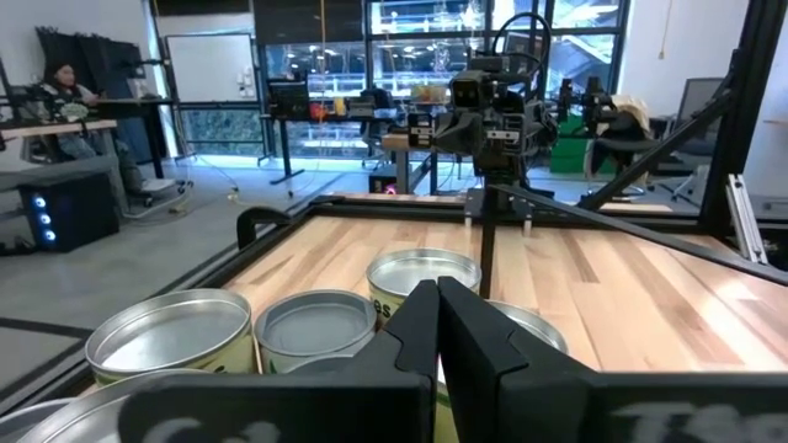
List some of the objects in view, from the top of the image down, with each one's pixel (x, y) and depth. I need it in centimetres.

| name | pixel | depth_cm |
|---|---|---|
| whiteboard | [216, 68] | 501.5 |
| office chair | [372, 132] | 467.8 |
| black computer tower | [382, 180] | 291.5 |
| black computer tower | [63, 214] | 281.7 |
| round metal tin | [392, 276] | 24.8 |
| round metal tin | [297, 329] | 21.5 |
| round metal tin | [209, 330] | 18.6 |

